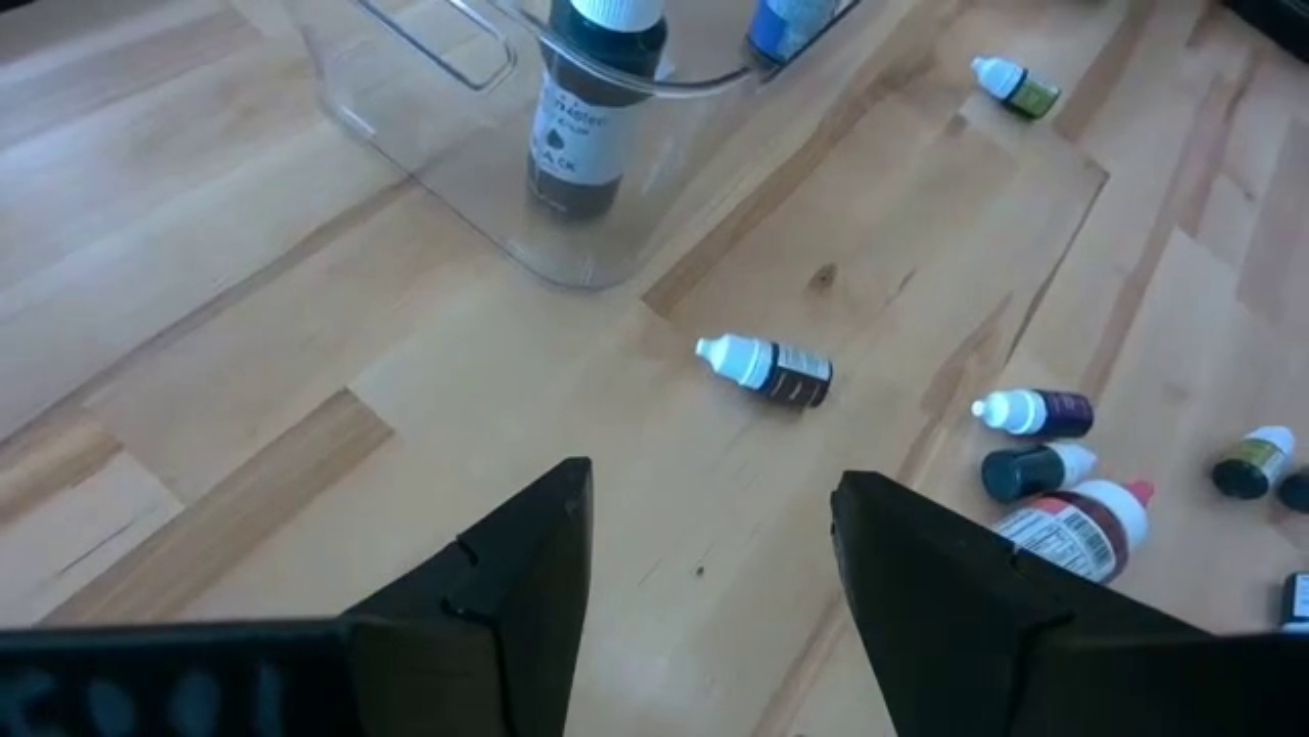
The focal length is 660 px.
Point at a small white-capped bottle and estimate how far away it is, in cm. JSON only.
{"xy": [768, 369], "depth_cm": 23.4}
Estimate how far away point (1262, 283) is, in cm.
36.1
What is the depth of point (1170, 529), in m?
0.27
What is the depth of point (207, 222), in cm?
21.9
